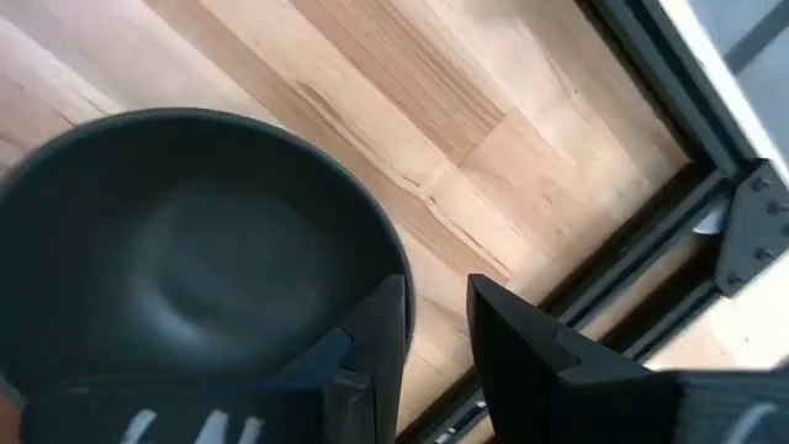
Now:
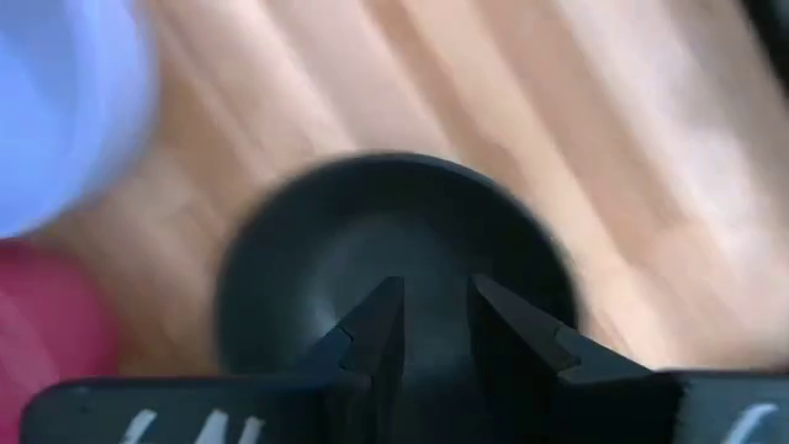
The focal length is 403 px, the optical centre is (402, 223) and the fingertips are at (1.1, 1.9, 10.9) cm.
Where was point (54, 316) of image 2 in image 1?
out of view
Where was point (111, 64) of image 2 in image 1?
out of view
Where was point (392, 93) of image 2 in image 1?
[158, 47]
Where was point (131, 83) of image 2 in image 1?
out of view
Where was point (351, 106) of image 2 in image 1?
[108, 64]
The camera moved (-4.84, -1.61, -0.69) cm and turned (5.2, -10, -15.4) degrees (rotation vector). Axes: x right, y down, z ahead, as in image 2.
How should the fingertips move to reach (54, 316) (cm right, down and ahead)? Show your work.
In image 1: out of view, so can't triangulate
Depth ≈ 20.9 cm
Right of the camera ≈ -18.3 cm
Down from the camera ≈ 4.9 cm
Offset = (right, down, depth) − fingertips = (-18.3, 4.9, 20.9) − (1.1, 1.9, 10.9) = (-19.4, 3.0, 10.0) cm
Between the fingers? no
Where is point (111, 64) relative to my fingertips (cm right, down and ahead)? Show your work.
In image 1: out of view, so can't triangulate
Depth ≈ 14.9 cm
Right of the camera ≈ -10.9 cm
Down from the camera ≈ -6.0 cm
Offset = (right, down, depth) − fingertips = (-10.9, -6.0, 14.9) − (1.1, 1.9, 10.9) = (-12.0, -7.9, 4.0) cm
Between the fingers? no
